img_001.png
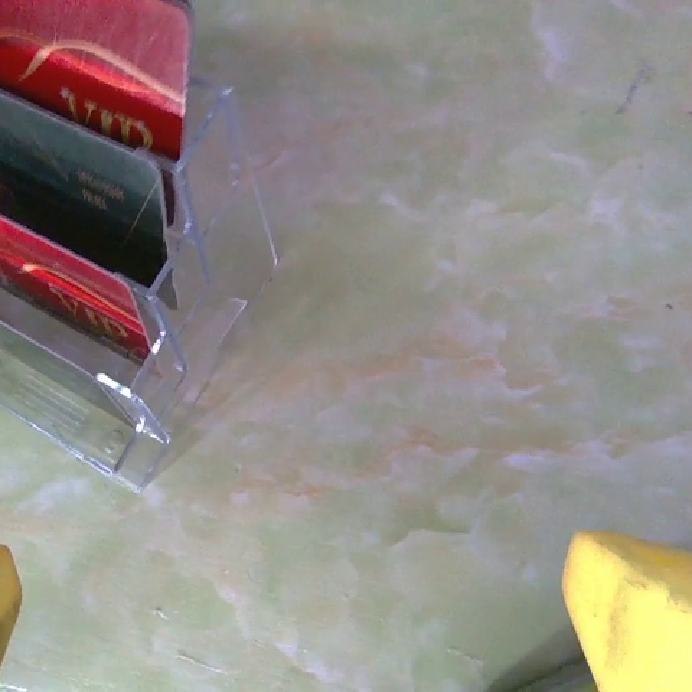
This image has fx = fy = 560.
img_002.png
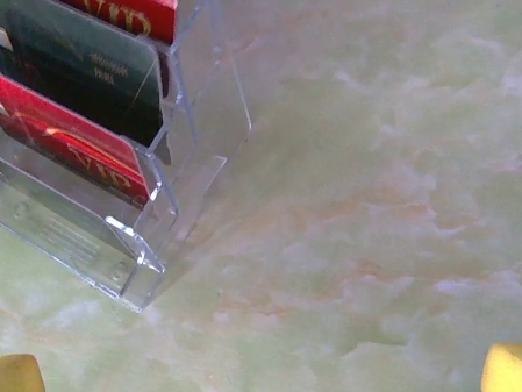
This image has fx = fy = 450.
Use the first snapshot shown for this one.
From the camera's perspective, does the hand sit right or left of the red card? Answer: Right
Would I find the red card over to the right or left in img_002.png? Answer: Left
